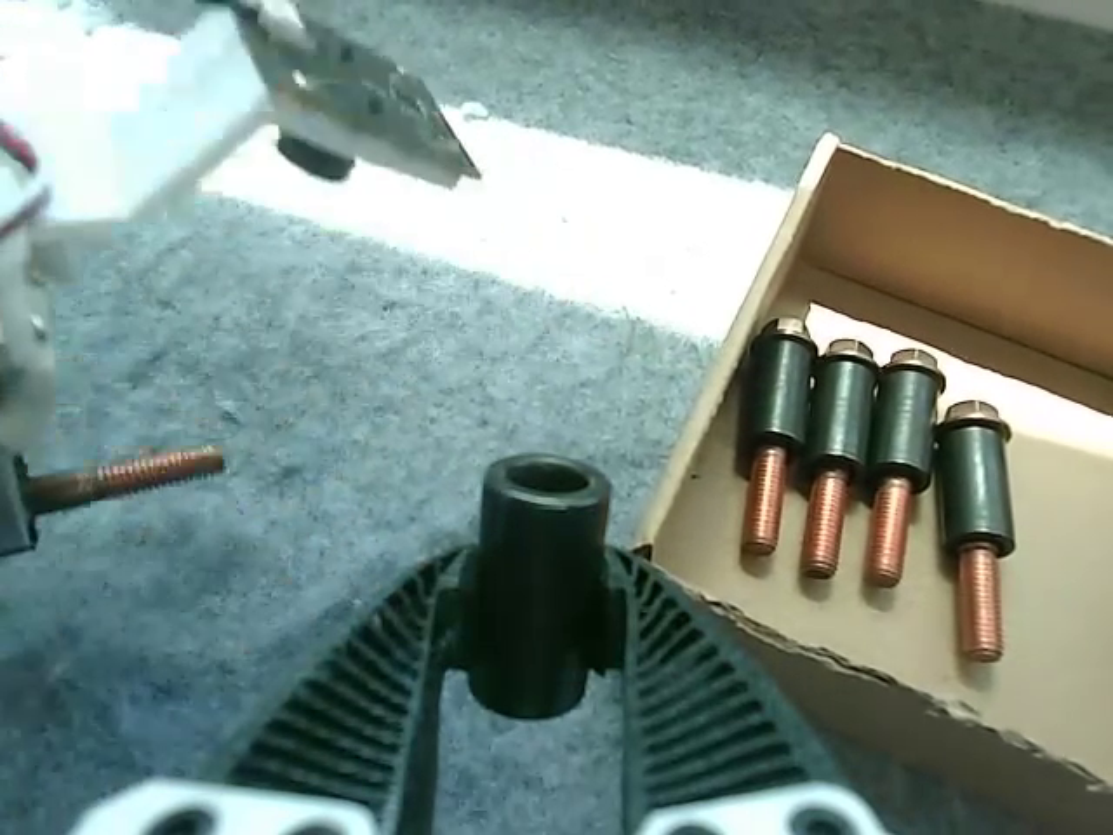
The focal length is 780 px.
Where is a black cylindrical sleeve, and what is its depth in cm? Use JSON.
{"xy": [541, 521], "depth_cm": 11.3}
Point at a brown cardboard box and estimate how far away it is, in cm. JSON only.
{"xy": [905, 228], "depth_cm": 25.2}
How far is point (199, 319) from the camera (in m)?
0.25
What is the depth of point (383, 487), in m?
0.22
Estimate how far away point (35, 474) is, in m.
0.21
